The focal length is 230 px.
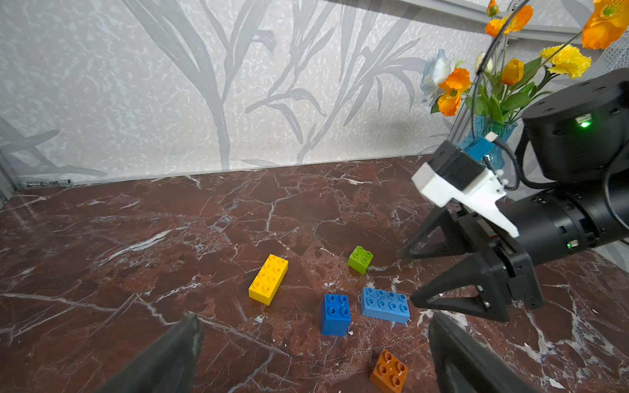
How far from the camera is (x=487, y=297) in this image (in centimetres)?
20.4

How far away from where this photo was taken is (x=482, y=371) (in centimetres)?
6.5

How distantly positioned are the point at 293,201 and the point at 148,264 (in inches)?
10.77

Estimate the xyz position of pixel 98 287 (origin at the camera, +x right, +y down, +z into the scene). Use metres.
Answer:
(-0.291, 0.114, 0.307)

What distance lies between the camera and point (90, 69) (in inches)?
15.85

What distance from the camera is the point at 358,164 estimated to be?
685 mm

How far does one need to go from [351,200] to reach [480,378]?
0.474 metres

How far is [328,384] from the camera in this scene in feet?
0.855

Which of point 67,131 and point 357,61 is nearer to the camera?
point 67,131

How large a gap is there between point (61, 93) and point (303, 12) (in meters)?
0.474

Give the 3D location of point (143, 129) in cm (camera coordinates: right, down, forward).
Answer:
(-36.2, -13.3, 48.2)

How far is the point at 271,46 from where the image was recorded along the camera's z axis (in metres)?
0.492

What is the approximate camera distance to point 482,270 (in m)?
0.191

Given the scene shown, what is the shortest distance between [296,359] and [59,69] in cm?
57.6

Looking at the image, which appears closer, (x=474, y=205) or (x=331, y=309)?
(x=474, y=205)

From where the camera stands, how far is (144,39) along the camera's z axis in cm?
40.9

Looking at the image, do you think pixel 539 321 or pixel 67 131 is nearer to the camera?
pixel 539 321

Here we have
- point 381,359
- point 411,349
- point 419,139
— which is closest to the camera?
point 381,359

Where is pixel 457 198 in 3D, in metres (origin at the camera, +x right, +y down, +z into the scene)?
(0.123, 0.002, 0.195)

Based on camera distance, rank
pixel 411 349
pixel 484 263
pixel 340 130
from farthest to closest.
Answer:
pixel 340 130 > pixel 411 349 > pixel 484 263

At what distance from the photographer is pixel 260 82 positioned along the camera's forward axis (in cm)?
52.1

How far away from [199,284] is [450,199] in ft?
1.097

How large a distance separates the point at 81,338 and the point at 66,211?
0.832ft
